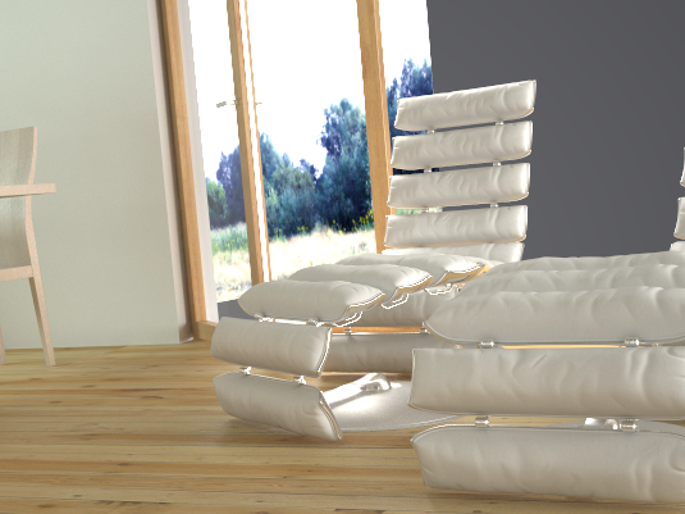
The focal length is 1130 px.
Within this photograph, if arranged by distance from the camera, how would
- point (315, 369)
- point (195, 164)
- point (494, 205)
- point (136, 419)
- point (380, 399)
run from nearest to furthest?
point (315, 369), point (380, 399), point (136, 419), point (494, 205), point (195, 164)

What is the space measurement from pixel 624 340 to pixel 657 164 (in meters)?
2.48

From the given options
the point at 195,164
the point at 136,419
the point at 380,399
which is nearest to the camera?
the point at 380,399

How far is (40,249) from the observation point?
17.6 ft

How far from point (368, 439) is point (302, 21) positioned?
2514 cm

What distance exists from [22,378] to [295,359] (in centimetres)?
197

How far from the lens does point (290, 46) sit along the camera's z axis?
88.0ft

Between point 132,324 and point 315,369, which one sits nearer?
point 315,369

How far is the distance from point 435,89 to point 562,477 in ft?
9.40

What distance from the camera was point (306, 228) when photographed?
27.1 metres

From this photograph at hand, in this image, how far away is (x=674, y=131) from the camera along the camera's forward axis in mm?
4501

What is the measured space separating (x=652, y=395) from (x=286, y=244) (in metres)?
24.4

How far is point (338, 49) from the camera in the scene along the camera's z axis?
93.4ft

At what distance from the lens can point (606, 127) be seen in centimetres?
458

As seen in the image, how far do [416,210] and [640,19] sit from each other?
115cm

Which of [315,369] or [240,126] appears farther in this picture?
[240,126]

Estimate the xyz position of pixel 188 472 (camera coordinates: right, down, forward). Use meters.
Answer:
(-0.37, 0.51, 2.67)

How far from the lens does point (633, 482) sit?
2.10 m

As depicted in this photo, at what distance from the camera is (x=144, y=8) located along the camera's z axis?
506 cm

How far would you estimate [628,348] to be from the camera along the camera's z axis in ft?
7.00

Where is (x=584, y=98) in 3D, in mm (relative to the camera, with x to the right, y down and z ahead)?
(947, -624, 4600)

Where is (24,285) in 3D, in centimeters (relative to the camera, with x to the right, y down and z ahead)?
(-154, 14, 541)

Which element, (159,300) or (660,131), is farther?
(159,300)
